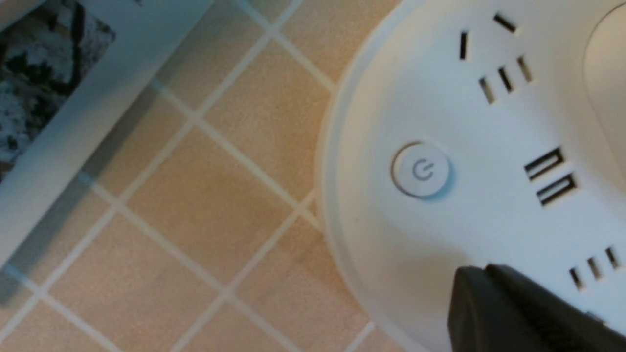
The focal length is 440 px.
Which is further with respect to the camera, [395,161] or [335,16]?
[335,16]

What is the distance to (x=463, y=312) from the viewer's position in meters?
0.10

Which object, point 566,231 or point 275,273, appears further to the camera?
point 275,273

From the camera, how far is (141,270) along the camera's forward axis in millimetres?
144

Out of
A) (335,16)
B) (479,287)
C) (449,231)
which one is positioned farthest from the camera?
(335,16)

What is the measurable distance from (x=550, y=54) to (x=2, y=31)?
157 mm

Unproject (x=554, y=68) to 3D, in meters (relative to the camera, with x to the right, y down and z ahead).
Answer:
(0.062, -0.031, 0.120)

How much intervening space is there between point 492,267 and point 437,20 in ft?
0.21

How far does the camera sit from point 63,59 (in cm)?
13.5

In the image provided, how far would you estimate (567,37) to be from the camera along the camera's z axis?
0.392 ft

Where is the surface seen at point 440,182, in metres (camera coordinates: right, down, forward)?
(0.032, -0.001, 0.119)

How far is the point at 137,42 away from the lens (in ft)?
0.45

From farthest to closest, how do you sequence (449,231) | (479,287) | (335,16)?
(335,16)
(449,231)
(479,287)

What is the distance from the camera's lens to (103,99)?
0.450ft

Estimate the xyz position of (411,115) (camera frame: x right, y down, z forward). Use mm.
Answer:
(24, -18, 118)

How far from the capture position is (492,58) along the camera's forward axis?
118 mm

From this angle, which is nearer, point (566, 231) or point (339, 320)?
point (566, 231)

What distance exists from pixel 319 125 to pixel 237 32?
0.04 meters

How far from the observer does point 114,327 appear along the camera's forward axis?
14.4 centimetres

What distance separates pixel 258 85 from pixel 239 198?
37mm

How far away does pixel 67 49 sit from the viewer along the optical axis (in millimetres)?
135

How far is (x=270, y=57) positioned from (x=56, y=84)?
0.07m
